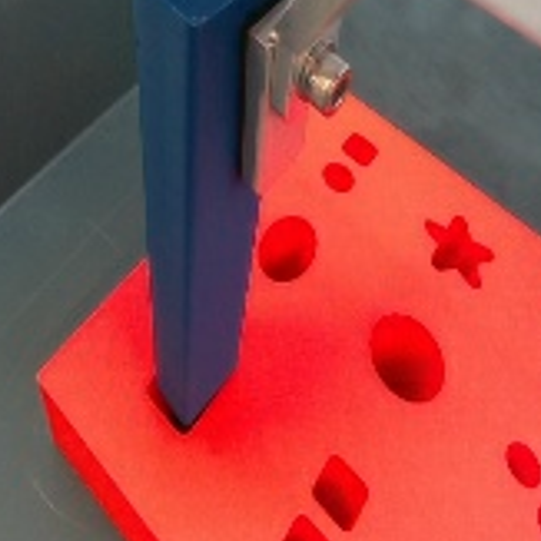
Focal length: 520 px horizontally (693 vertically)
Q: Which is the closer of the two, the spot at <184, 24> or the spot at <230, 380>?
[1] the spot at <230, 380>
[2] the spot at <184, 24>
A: [2]
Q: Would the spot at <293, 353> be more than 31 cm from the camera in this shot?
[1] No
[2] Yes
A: [1]
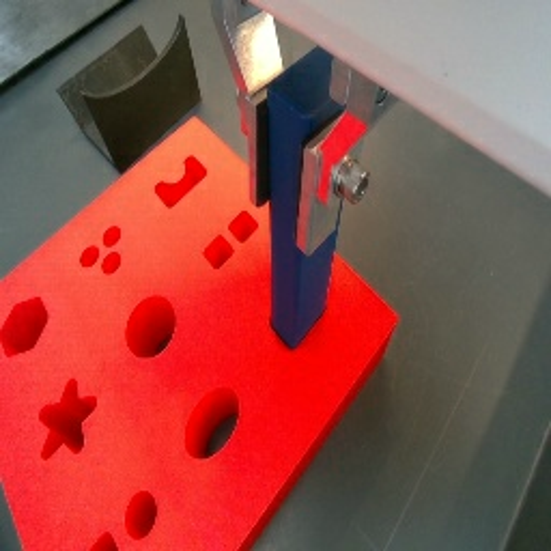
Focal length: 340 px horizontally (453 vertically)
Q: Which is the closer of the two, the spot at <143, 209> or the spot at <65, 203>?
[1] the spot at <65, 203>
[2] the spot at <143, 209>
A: [2]
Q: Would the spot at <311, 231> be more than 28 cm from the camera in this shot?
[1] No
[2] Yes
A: [1]
